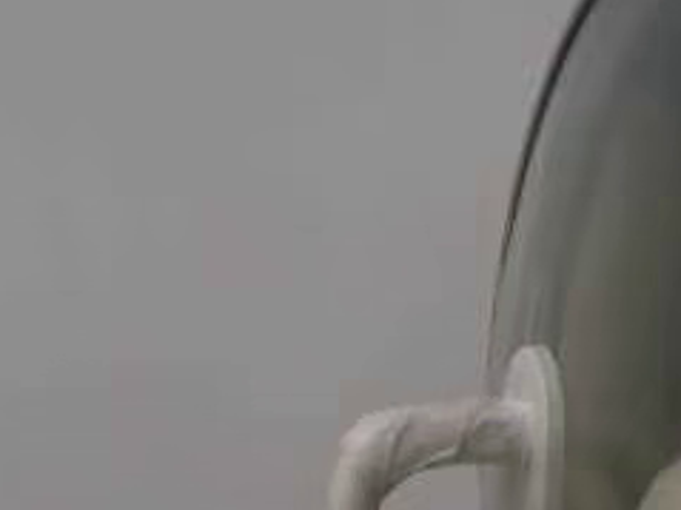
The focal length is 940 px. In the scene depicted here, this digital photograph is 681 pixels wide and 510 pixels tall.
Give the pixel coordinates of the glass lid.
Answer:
(636, 203)

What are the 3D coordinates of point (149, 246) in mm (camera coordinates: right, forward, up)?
(-97, 470, 4)

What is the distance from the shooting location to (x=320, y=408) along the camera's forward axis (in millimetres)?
478

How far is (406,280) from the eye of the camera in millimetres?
487

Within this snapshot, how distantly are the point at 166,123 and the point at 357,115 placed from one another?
9.6 cm

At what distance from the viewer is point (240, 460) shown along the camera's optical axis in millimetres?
472

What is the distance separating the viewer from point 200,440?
0.470 meters

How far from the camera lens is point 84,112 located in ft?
1.540

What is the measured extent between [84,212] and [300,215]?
0.108 m

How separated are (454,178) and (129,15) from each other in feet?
0.597

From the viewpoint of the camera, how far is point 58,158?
1.532 ft

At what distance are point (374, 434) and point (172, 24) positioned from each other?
0.331m

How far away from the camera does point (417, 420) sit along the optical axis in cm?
20.4

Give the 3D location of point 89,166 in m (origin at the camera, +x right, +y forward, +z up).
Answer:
(-0.125, 0.469, 0.043)

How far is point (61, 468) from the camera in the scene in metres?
0.461
